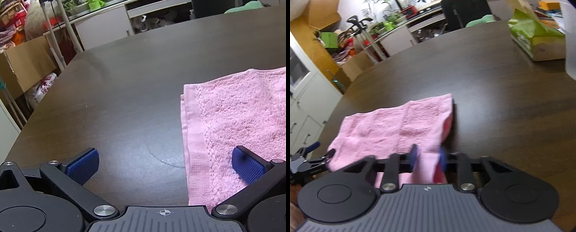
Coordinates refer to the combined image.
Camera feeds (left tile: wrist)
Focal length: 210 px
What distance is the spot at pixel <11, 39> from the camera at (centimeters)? Roughly 160.9 centimeters.
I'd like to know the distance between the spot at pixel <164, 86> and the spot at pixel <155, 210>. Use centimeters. Roughly 22.9 centimeters.
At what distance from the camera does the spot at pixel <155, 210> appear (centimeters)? Roughly 6.3 centimeters.
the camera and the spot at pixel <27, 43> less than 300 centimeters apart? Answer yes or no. Yes.
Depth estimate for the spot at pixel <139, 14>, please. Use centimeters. Roughly 140.1 centimeters.
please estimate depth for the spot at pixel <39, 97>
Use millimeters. Roughly 1436 millimeters.
